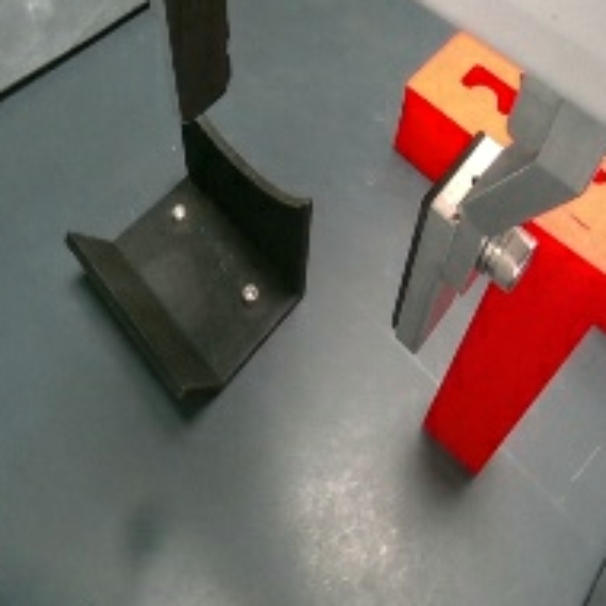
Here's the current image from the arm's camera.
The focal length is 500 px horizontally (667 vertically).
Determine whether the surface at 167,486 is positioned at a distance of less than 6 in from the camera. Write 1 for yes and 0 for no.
0

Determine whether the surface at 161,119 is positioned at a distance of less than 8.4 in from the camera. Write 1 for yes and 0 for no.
0

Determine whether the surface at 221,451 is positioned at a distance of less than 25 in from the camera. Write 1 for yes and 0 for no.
1

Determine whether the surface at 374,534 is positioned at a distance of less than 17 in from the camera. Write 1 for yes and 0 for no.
1

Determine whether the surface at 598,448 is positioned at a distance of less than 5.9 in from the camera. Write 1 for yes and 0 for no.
0

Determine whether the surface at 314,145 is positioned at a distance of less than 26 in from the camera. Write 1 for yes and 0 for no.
1

